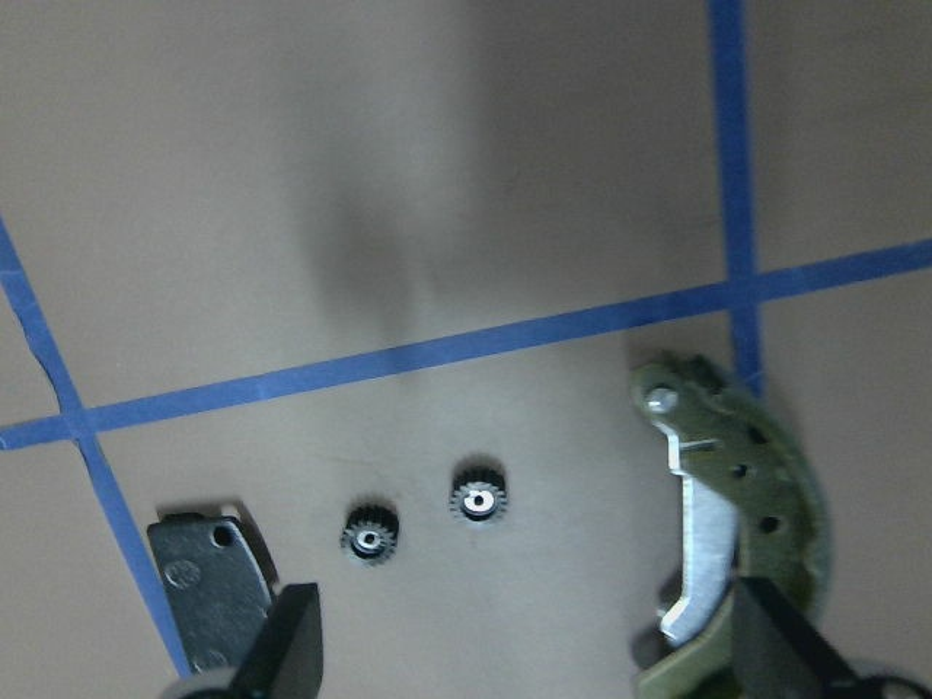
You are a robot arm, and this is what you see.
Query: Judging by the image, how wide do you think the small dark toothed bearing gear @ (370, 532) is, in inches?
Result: 0.8 in
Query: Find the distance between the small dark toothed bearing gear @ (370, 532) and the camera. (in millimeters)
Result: 250 mm
